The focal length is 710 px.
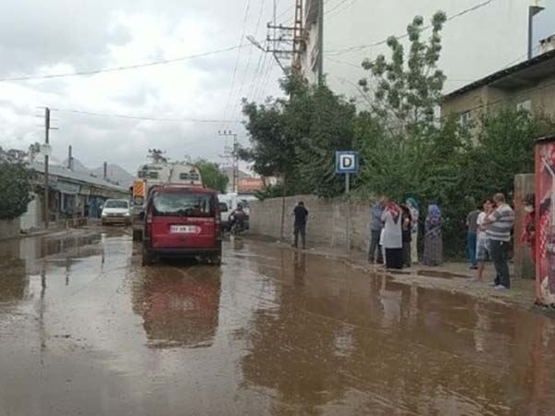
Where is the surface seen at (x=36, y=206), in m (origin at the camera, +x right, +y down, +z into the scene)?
(-15.25, -0.09, 44.36)

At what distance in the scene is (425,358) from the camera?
745 cm

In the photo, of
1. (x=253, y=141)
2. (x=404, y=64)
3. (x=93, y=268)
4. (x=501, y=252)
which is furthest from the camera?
(x=253, y=141)

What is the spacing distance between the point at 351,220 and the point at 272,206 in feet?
42.9

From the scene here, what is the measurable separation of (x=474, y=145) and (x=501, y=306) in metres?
10.6

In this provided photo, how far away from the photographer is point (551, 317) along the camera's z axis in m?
10.2

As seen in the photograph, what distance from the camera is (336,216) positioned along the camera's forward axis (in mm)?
24943

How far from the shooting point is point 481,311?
35.3 ft

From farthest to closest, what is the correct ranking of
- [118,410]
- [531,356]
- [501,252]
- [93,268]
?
[93,268]
[501,252]
[531,356]
[118,410]

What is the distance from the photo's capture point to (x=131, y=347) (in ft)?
25.2

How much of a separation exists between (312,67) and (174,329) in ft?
126

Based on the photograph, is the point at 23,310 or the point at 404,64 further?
the point at 404,64

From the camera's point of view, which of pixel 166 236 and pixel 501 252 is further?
pixel 166 236

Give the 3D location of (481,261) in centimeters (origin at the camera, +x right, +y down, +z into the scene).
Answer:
(410, 107, 1430)

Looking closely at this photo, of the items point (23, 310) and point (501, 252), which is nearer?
point (23, 310)

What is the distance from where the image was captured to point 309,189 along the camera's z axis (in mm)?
27973

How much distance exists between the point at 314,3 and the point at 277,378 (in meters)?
38.4

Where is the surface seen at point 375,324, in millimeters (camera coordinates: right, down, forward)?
(1302, 1549, 9453)

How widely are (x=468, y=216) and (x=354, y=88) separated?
916 inches

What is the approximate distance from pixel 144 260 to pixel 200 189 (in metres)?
2.38

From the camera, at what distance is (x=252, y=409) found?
5.57m

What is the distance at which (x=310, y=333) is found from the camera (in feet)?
28.4

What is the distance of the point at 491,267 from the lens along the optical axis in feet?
55.3
